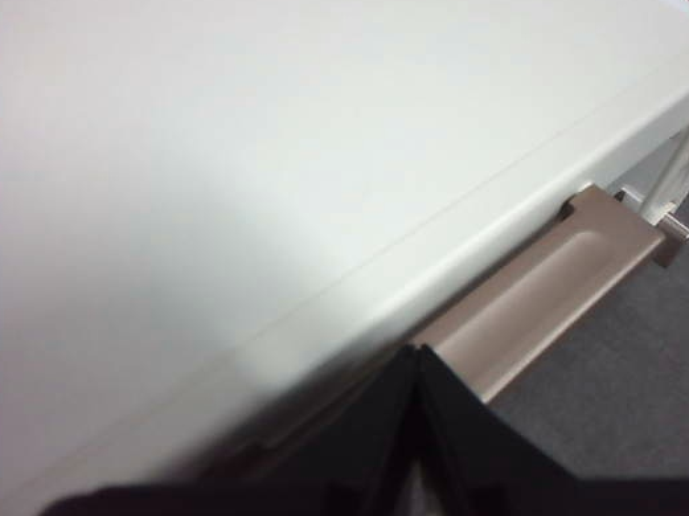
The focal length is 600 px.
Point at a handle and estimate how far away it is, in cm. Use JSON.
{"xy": [537, 299], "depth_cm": 15.1}
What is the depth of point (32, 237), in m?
0.133
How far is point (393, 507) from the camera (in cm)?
9.6
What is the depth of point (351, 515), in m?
0.068
